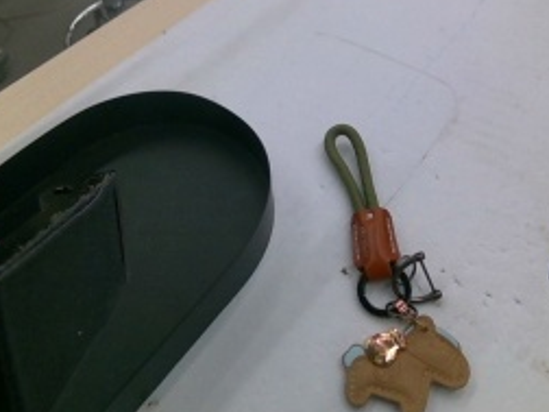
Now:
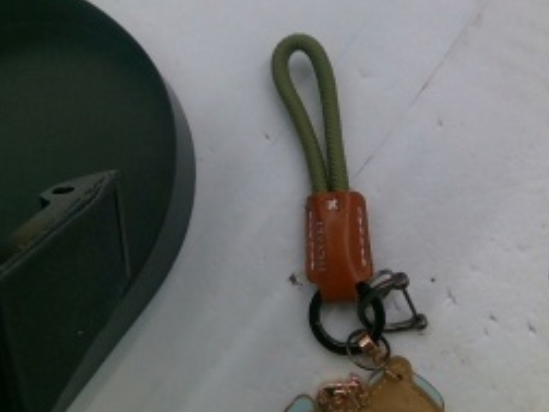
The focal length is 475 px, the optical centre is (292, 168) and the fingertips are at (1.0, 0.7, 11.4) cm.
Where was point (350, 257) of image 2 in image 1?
[384, 247]
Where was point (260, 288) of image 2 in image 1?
[321, 278]
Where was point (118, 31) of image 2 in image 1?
[230, 119]
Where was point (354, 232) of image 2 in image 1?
[385, 232]
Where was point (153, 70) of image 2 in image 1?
[254, 138]
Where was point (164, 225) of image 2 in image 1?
[253, 236]
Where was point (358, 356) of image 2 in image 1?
[395, 316]
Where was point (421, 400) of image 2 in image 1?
[443, 343]
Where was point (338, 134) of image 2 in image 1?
[370, 178]
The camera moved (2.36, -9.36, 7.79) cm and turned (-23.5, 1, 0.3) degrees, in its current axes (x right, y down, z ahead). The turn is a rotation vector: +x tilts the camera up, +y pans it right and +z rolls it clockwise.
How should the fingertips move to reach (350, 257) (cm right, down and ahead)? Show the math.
Same point in image 1: (384, 247)
Lens distortion: small
Without the rotation = (384, 247) rotated by (23.5, -1, -0.3) degrees = (377, 49)
Disparity in y = 49 - 257 = -208 px
Pixels from centre = 49 - 168 = -119 px
Depth = (focal length * move down - pixels from centre * move ahead) / disparity = (475 * (-9.36) - (-119) * 7.79) / (-208) = (-4446 - (-927.01)) / (-208) = -3518.99 / (-208) = 16.9 cm
Right of the camera = (x - centre x) * depth / focal length = (350 - 292) * 16.9 / 475 = 2.1 cm
Down from the camera = (y - centre y) * depth / focal length = (257 - 168) * 16.9 / 475 = 3.2 cm
From the fingertips = (right, down, depth) - fingertips = (2.1, 3.2, 16.9) - (1.0, 0.7, 11.4) = (1.1, 2.5, 5.5) cm
Between the fingers? no
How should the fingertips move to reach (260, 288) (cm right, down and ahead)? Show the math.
Same point in image 1: (321, 278)
Lens distortion: small
Without the rotation = (321, 278) rotated by (23.5, -1, -0.3) degrees = (312, 80)
Disparity in y = 80 - 288 = -208 px
Pixels from centre = 80 - 168 = -88 px
Depth = (focal length * move down - pixels from centre * move ahead) / disparity = (475 * (-9.36) - (-88) * 7.79) / (-208) = (-4446 - (-685.52)) / (-208) = -3760.48 / (-208) = 18.1 cm
Right of the camera = (x - centre x) * depth / focal length = (260 - 292) * 18.1 / 475 = -1.2 cm
Down from the camera = (y - centre y) * depth / focal length = (288 - 168) * 18.1 / 475 = 4.6 cm
From the fingertips = (right, down, depth) - fingertips = (-1.2, 4.6, 18.1) - (1.0, 0.7, 11.4) = (-2.2, 3.9, 6.7) cm
Between the fingers? no
